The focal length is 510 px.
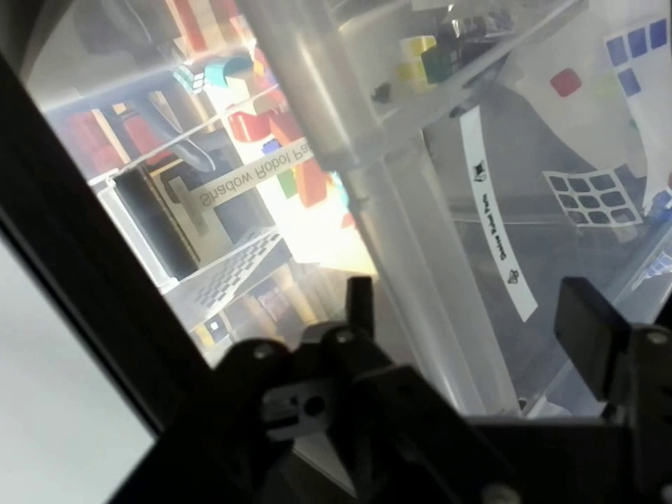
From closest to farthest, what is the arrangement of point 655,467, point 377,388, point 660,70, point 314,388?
1. point 655,467
2. point 377,388
3. point 314,388
4. point 660,70

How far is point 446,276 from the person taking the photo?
0.154m

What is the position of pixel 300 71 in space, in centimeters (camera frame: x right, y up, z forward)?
(-0.8, 4.0, 11.5)

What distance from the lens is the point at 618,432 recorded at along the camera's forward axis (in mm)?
91

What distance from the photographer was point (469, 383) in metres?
0.163

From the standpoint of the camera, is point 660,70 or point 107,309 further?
point 660,70

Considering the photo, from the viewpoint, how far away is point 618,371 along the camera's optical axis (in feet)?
0.411

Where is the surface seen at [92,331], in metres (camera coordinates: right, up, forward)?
(-0.051, -0.017, 0.112)

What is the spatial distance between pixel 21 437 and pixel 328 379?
2.49 inches

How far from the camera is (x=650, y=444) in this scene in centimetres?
7.7

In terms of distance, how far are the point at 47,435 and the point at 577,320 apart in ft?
0.446

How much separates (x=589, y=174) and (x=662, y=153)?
0.064 meters

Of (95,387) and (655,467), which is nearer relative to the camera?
(655,467)

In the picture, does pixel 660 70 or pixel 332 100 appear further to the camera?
pixel 660 70

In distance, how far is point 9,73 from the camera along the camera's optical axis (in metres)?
0.102

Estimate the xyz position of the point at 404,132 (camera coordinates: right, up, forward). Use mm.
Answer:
(19, 32, 137)

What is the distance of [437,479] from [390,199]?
0.080 m

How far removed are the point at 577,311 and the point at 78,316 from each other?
0.422ft

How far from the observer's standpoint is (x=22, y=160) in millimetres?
104

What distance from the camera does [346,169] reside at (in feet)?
0.422

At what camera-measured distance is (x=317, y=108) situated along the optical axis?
0.392ft

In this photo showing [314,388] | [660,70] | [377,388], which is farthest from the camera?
[660,70]
